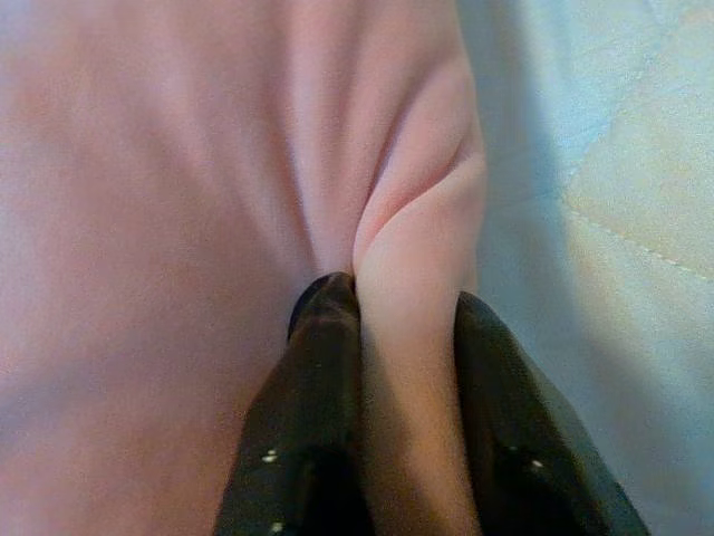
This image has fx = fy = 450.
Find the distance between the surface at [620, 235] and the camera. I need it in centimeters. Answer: ~12.1 cm
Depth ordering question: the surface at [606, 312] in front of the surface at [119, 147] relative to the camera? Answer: nope
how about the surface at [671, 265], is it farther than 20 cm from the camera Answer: nope
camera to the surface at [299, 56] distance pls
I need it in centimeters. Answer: ~9.3 cm
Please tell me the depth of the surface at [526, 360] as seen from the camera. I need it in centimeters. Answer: ~7.0 cm
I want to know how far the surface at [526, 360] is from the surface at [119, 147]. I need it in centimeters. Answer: ~8.1 cm
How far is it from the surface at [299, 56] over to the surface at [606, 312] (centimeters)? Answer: ~9.9 cm
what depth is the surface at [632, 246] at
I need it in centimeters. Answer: ~11.9 cm
